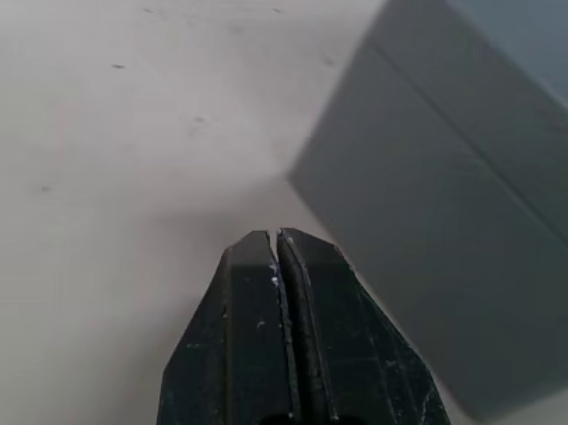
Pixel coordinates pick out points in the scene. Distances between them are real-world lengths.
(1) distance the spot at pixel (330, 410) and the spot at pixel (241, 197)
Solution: 7.3 centimeters
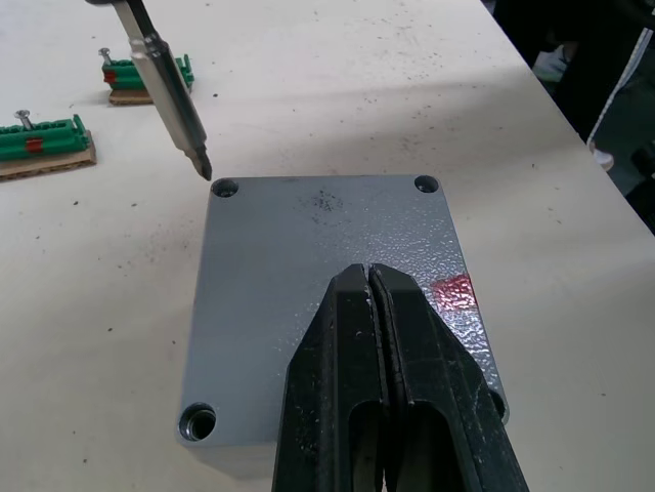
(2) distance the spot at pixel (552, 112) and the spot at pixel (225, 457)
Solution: 26.0 centimeters
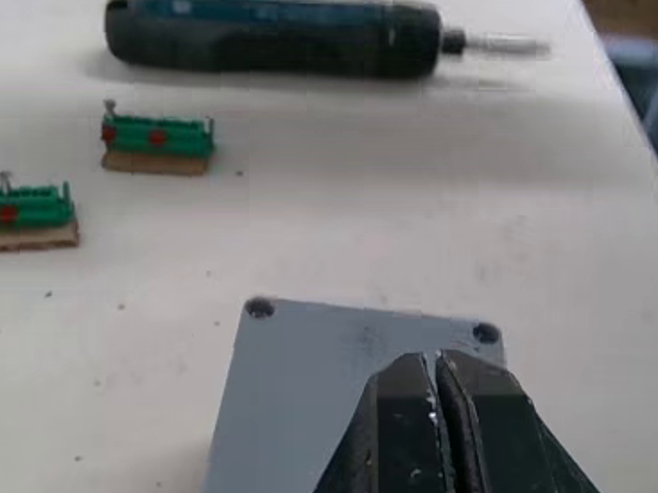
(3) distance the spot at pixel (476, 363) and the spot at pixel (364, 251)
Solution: 20.9 centimeters
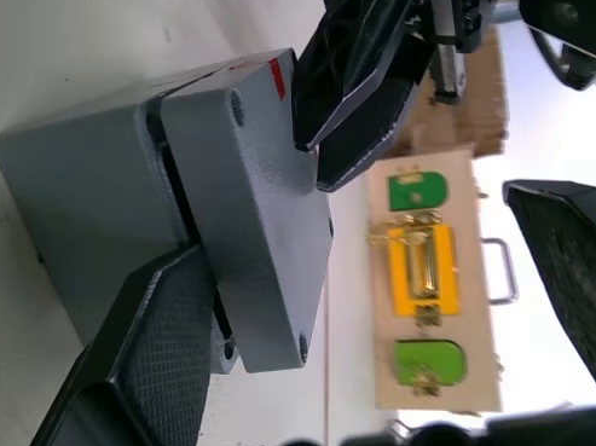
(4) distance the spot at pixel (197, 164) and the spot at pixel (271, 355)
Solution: 4.7 centimeters
